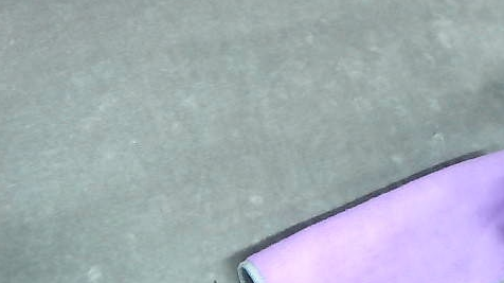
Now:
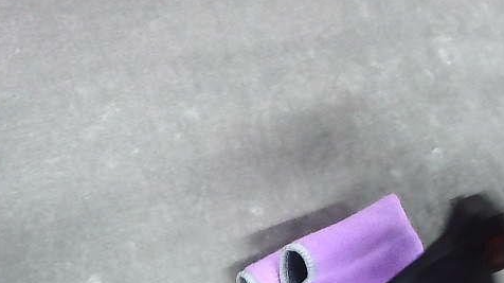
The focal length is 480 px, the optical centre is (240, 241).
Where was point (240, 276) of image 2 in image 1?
[242, 266]
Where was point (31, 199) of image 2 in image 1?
[29, 192]
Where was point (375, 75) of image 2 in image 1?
[375, 60]
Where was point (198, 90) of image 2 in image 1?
[195, 79]
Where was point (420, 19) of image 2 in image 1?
[420, 2]
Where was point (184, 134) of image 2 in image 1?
[182, 123]
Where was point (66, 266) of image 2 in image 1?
[65, 258]
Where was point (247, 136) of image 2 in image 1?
[245, 124]
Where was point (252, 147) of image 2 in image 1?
[251, 136]
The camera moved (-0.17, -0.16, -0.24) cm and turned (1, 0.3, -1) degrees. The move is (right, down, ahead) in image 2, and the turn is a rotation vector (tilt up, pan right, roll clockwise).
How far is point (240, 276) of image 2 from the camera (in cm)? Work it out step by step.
In image 1: (242, 266)
Lens distortion: small
With the camera's turn undone = (242, 266) rotated by (-1, -0.3, 1) degrees = (239, 274)
Parallax in y = 274 − 276 = -2 px, too small to triangulate
Depth ≈ 33.5 cm
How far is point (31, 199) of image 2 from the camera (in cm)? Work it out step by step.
In image 1: (29, 192)
Lens distortion: small
With the camera's turn undone = (29, 192) rotated by (-1, -0.3, 1) degrees = (27, 197)
Parallax in x = 27 − 31 = -4 px, too small to triangulate
Depth ≈ 32.2 cm
